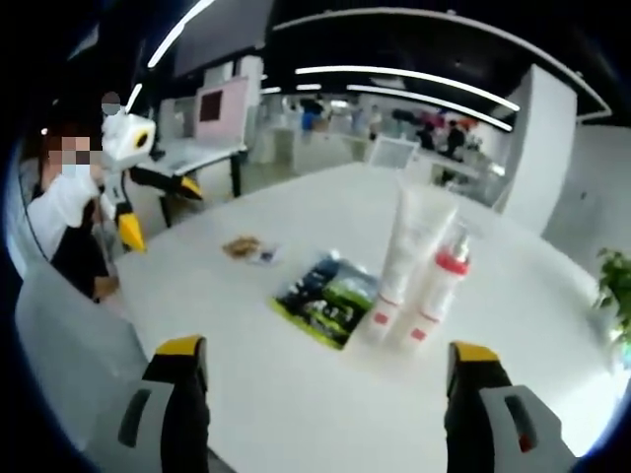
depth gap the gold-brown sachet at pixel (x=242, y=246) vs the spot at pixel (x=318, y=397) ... 19.6 centimeters
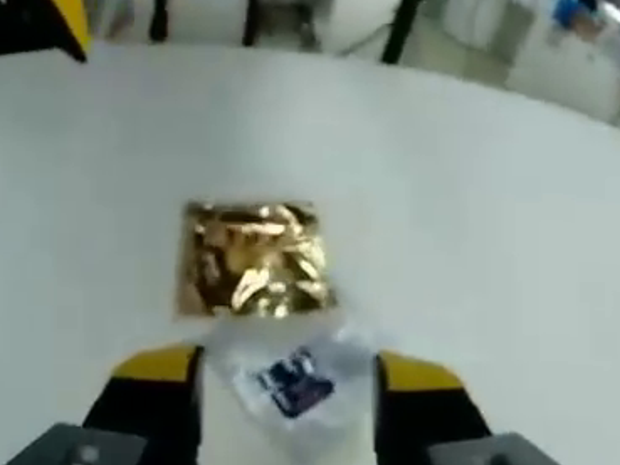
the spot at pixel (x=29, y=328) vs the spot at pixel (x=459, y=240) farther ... the spot at pixel (x=459, y=240)
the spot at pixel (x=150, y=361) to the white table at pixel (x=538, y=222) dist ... 25.5 centimeters
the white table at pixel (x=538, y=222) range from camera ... 22.5 centimeters
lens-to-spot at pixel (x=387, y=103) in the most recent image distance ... 27.6 centimeters
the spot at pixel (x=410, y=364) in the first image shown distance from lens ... 21.8 centimeters
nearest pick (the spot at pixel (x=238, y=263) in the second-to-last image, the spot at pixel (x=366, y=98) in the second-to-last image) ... the spot at pixel (x=238, y=263) in the second-to-last image
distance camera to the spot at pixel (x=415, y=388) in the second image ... 8.8 centimeters
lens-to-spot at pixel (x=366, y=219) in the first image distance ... 52.5 centimeters
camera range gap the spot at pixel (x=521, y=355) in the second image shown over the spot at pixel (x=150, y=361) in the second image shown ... 6.1 centimeters
